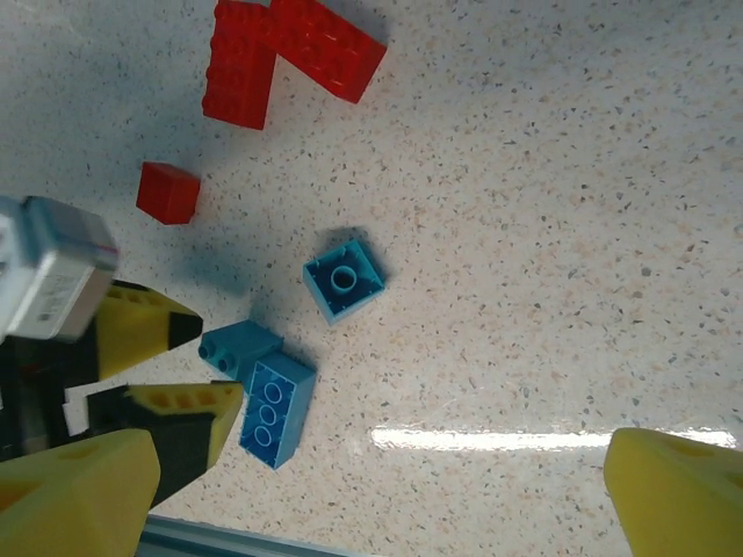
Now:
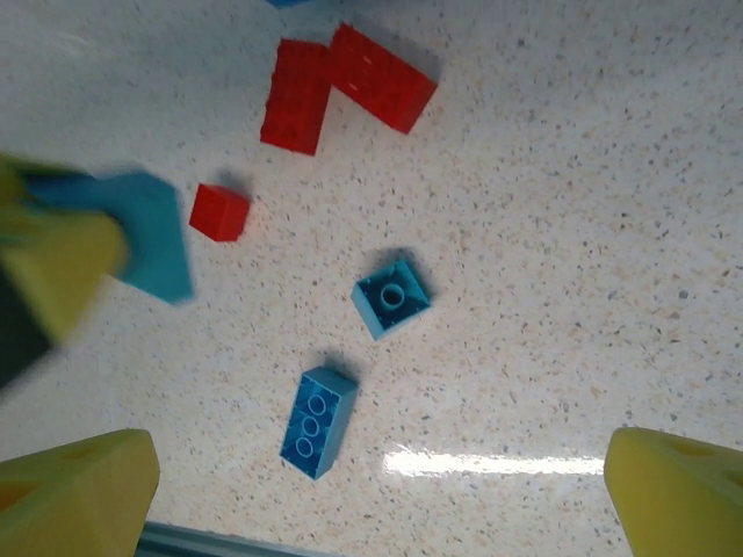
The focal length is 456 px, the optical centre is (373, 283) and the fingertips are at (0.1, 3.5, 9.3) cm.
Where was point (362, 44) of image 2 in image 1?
[303, 3]
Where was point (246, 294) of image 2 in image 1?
[202, 278]
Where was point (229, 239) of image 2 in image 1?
[180, 221]
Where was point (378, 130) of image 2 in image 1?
[326, 100]
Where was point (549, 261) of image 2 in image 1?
[507, 238]
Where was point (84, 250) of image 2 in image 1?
out of view
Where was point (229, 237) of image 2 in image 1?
[179, 219]
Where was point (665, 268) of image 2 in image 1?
[627, 243]
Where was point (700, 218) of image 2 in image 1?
[664, 188]
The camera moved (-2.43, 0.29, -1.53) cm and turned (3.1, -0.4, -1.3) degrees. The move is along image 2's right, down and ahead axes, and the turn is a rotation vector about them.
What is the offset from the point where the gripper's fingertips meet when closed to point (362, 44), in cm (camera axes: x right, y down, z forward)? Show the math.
Match in image 1: (303, 3)
Lens distortion: small
With the camera's turn undone = (303, 3) rotated by (-3.1, 0.4, 1.3) degrees = (314, 35)
Parallax in x = 314 - 362 = -48 px
Pixels from centre = 314 - 373 = -59 px
Depth = (focal length * move right - pixels from centre * move ahead) / parallax = (456 * (-2.43) - (-59) * (-1.53)) / (-48) = (-1108.08 - 90.27) / (-48) = -1198.35 / (-48) = 25.0 cm
Right of the camera = (x - centre x) * depth / focal length = (362 - 373) * 25.0 / 456 = -0.6 cm
Down from the camera = (y - centre y) * depth / focal length = (44 - 283) * 25.0 / 456 = -13.1 cm
From the fingertips = (right, down, depth) - fingertips = (-0.6, -13.1, 25.0) - (0.1, 3.5, 9.3) = (-0.7, -16.6, 15.7) cm
Is that point where the fingertips would close? no
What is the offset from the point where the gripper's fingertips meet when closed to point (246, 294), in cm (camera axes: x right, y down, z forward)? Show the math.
Match in image 1: (202, 278)
Lens distortion: small
With the camera's turn undone = (202, 278) rotated by (-3.1, 0.4, 1.3) degrees = (205, 299)
Parallax in x = 205 - 246 = -41 px
Pixels from centre = 205 - 373 = -168 px
Depth = (focal length * move right - pixels from centre * move ahead) / parallax = (456 * (-2.43) - (-168) * (-1.53)) / (-41) = (-1108.08 - 257.04) / (-41) = -1365.12 / (-41) = 33.3 cm
Right of the camera = (x - centre x) * depth / focal length = (246 - 373) * 33.3 / 456 = -9.3 cm
Down from the camera = (y - centre y) * depth / focal length = (294 - 283) * 33.3 / 456 = 0.8 cm
From the fingertips = (right, down, depth) - fingertips = (-9.3, 0.8, 33.3) - (0.1, 3.5, 9.3) = (-9.4, -2.7, 24.0) cm
Is that point where the fingertips would close? no
